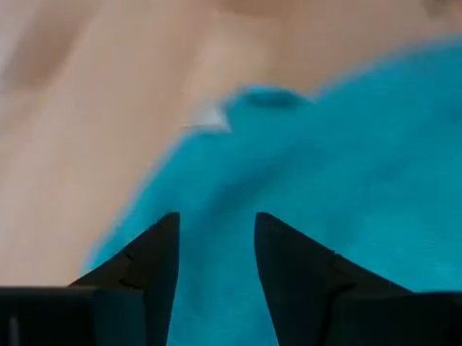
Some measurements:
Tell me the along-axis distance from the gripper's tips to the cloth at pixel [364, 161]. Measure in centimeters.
Around 6.4 cm
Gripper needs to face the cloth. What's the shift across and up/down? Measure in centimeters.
8.4 cm right / 0.6 cm up
